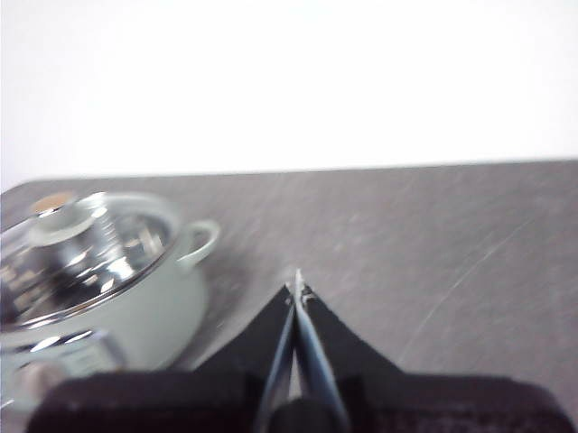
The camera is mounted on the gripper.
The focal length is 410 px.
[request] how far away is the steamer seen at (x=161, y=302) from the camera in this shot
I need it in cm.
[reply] 40 cm
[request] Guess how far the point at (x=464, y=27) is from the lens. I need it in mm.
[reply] 646 mm
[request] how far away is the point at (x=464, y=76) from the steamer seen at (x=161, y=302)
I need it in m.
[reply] 0.59 m
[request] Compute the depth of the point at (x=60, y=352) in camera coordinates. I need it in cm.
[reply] 35 cm
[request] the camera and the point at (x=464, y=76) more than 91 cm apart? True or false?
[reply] False
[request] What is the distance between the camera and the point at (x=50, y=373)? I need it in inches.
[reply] 14 in
